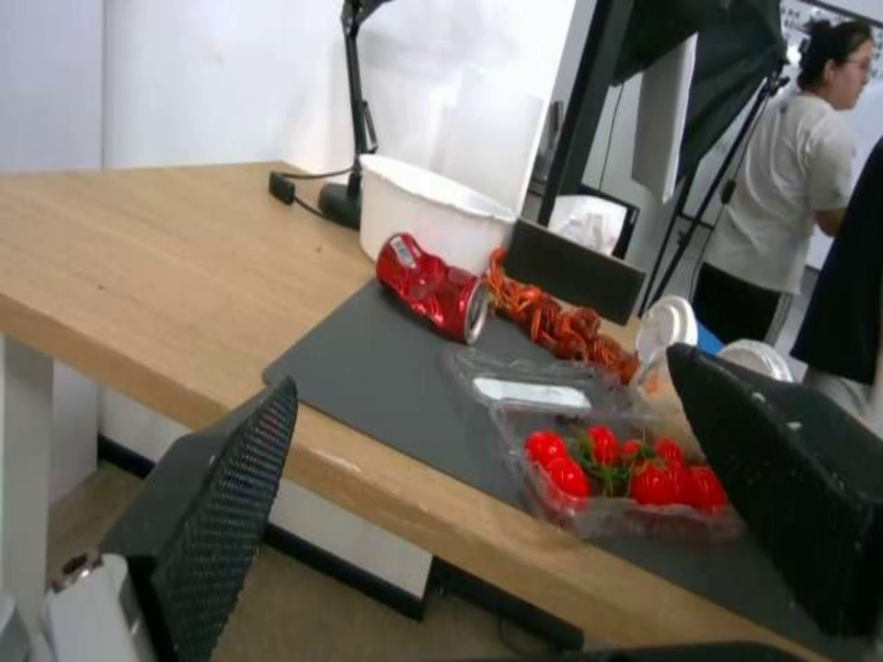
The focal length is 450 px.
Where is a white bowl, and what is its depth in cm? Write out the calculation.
Position in the image: (423, 215)
Endpoints: (361, 205), (513, 226)
Size in pixels = sqrt((513 - 361)**2 + (226 - 205)**2) = 153 px
Real size ~ 19.4 cm
Depth = focal length * real size / size in pixels = 450 * 19.4 / 153 = 57.1 cm
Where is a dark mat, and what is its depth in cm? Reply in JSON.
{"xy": [387, 367], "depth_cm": 37.1}
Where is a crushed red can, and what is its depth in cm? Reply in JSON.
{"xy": [433, 290], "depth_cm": 46.3}
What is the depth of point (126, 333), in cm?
29.3
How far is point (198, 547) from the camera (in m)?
0.071
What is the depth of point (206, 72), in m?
0.889
